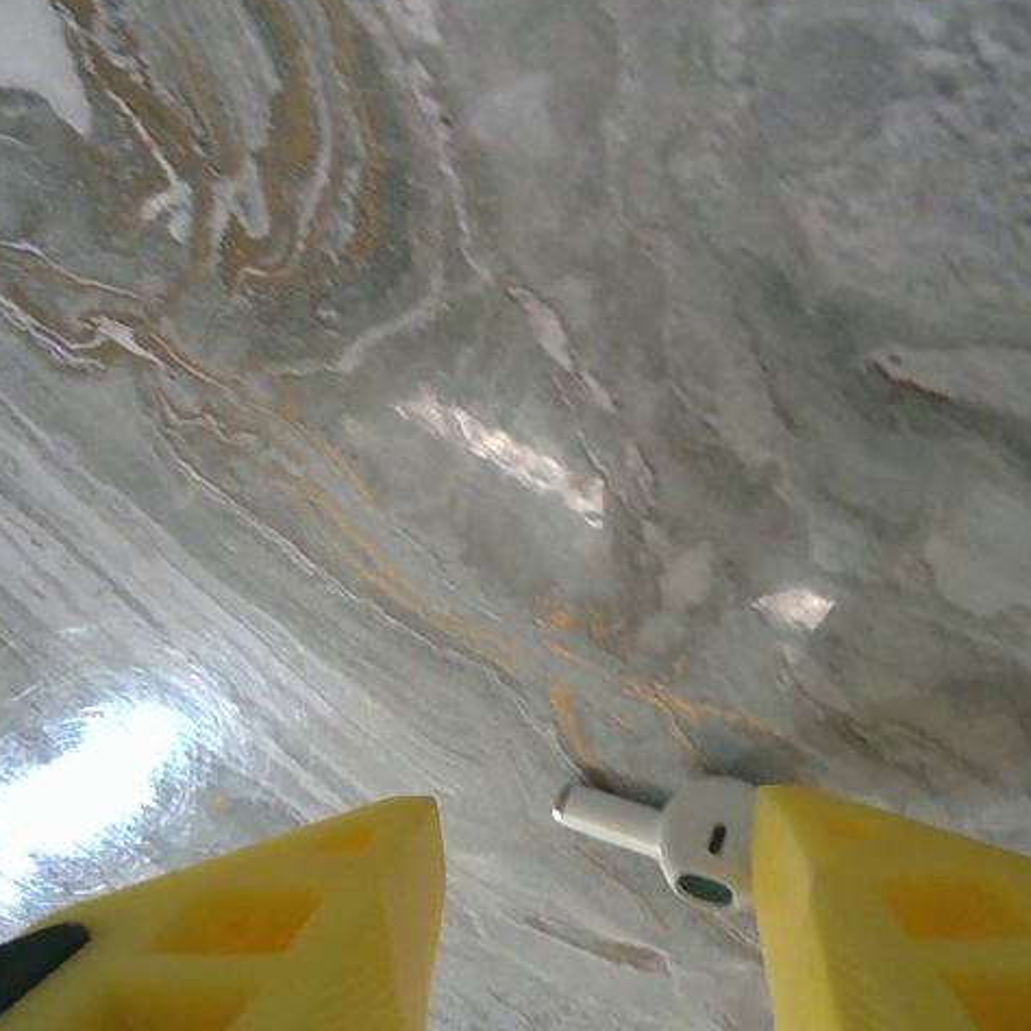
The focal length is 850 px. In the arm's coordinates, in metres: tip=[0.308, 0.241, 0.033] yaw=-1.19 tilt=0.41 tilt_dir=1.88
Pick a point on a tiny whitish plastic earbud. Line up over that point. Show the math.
Tiny whitish plastic earbud: pixel (694, 836)
Going straight down, the gripper lands at: (656, 725)
Error right in the picture ≈ 0.009 m
Error up in the picture ≈ -0.006 m
Picture right, in the arm's axes = (cos(yaw), sin(yaw)) = (cos(-1.19), sin(-1.19)) = (0.372, -0.928)
Picture up, in the arm's axes = (-sin(yaw), cos(yaw)) = (0.928, 0.372)
Move = error right × picture right + error up × picture up = 0.009 × (0.372, -0.928) + (-0.006) × (0.928, 0.372) = (-0.002, -0.011) m
Goal = tip + move = (0.308, 0.241) + (-0.002, -0.011) = (0.306, 0.230) m
Distance to move = √((-0.002)² + (-0.011)²) = 0.011 m
Lined up before the move (within 0.02 m)? 0.011 < 0.02, so yes
